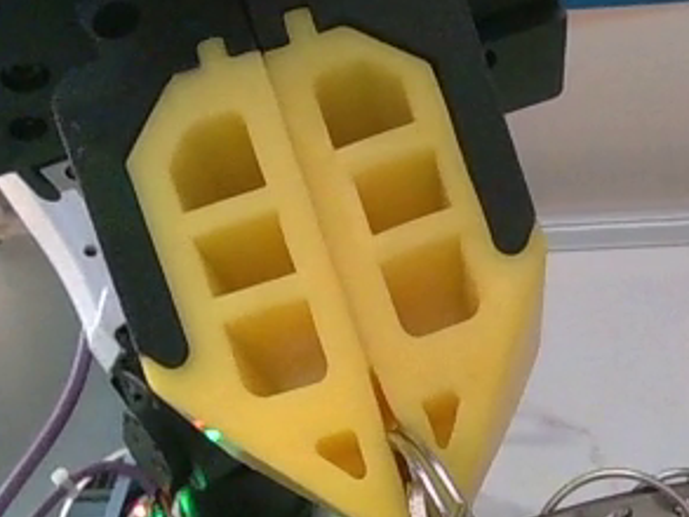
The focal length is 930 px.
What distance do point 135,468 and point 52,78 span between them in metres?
0.42

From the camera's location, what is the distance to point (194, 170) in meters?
0.12

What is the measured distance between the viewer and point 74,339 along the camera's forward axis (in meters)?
0.63

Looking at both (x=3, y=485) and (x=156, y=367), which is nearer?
(x=156, y=367)

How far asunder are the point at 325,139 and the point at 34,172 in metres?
0.07

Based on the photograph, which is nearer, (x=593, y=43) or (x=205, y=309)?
(x=205, y=309)

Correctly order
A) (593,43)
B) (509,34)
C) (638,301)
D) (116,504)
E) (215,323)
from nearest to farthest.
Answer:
1. (215,323)
2. (509,34)
3. (116,504)
4. (638,301)
5. (593,43)

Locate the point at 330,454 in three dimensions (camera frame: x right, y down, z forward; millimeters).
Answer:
(-2, 23, 109)

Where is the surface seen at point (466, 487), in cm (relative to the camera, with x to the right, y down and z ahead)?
(1.5, 2.7, 10.8)

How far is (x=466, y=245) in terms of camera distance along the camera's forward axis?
10.9 cm

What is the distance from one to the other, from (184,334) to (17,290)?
2.000 feet

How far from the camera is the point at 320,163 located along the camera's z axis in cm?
11.2

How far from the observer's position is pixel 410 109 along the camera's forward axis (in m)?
0.11

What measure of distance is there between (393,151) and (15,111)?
0.209 feet

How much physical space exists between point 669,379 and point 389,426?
455 mm

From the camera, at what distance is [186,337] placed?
110mm

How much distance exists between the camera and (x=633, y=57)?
640mm

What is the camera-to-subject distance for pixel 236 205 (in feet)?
0.36

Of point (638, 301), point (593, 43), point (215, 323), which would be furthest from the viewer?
point (593, 43)

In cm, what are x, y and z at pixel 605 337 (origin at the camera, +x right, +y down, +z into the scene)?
(16.1, 4.8, 55.6)

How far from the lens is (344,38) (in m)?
0.11

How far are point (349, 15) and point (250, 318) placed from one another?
3.9 centimetres

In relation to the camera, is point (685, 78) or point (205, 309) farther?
point (685, 78)
